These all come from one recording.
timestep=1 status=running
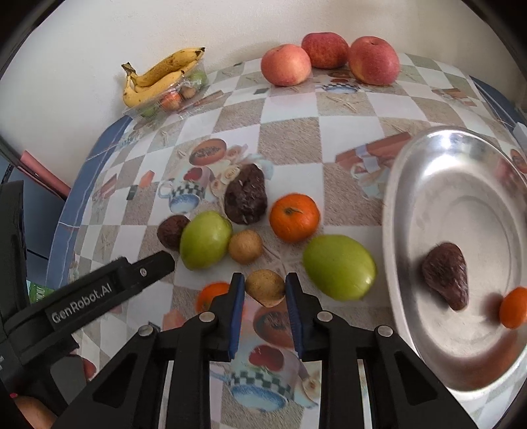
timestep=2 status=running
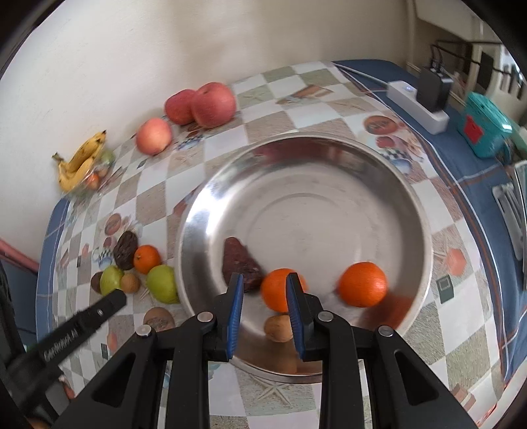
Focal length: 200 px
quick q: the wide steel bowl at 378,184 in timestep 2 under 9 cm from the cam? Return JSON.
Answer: {"estimate": false}
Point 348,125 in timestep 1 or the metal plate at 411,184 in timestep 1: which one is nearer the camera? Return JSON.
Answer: {"estimate": "metal plate at 411,184 in timestep 1"}
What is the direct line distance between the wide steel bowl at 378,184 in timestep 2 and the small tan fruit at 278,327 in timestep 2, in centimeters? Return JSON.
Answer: {"estimate_cm": 16.7}
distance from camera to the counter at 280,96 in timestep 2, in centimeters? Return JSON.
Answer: {"estimate_cm": 31.7}
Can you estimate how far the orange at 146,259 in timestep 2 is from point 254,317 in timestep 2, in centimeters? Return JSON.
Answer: {"estimate_cm": 13.9}
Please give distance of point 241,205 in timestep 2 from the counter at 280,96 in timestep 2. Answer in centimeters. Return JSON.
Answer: {"estimate_cm": 24.1}
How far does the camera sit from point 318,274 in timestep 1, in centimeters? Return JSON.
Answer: {"estimate_cm": 12.1}
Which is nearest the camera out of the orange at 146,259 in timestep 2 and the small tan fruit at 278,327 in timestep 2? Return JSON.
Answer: {"estimate": "small tan fruit"}
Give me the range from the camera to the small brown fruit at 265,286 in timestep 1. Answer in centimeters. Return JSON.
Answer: {"estimate_cm": 12.4}
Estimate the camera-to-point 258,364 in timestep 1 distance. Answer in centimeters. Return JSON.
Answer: {"estimate_cm": 12.9}
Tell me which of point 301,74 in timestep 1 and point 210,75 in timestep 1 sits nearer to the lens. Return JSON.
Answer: {"estimate": "point 301,74 in timestep 1"}
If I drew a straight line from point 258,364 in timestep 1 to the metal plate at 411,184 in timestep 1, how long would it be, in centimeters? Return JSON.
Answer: {"estimate_cm": 18.3}
